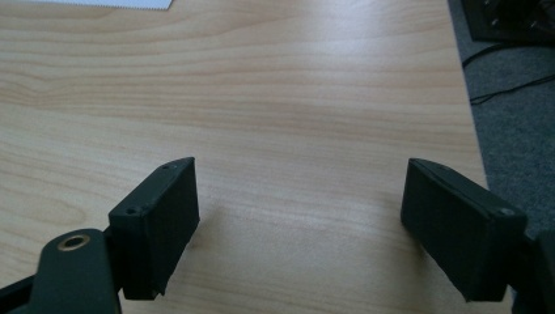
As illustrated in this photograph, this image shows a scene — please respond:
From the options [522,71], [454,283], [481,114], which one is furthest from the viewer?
[522,71]

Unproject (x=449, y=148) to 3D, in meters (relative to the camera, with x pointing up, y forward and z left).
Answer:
(0.003, 0.118, -0.072)

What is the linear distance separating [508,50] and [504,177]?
584mm

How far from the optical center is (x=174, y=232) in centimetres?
7.4

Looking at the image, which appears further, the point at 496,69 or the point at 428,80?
the point at 496,69

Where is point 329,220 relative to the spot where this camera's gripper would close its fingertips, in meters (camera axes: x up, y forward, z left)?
(-0.017, -0.008, -0.010)

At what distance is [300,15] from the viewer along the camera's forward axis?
16.7 centimetres

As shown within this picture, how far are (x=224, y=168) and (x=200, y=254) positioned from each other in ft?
0.115

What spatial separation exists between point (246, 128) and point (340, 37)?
0.077 meters

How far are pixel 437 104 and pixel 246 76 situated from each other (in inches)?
3.60

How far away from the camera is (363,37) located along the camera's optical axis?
6.10 inches

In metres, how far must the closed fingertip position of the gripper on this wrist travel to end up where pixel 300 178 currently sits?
0.003

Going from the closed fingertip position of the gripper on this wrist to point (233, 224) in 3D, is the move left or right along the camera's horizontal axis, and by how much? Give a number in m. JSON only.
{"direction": "left", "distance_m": 0.025}

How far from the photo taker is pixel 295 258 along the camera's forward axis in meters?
0.098

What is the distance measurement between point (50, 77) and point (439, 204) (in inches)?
7.38

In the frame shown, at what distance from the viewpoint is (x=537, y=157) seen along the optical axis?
86.1 cm

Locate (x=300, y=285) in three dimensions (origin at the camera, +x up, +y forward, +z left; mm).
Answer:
(-43, 94, -8)

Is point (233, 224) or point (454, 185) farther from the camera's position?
point (233, 224)

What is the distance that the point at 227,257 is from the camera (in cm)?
10.0

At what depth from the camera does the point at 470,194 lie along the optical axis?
65 millimetres

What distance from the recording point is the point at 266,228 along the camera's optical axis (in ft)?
0.342

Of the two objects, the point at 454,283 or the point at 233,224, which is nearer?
the point at 454,283

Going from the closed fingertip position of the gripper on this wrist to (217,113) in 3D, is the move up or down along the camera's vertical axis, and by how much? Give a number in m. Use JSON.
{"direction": "up", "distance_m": 0.027}

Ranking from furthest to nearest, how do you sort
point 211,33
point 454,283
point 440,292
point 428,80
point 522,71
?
point 522,71 > point 211,33 > point 428,80 > point 440,292 > point 454,283

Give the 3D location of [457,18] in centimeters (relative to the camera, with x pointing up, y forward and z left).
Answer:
(59.2, 121.2, -77.5)

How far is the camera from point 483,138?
90.9 centimetres

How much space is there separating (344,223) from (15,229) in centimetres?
12.5
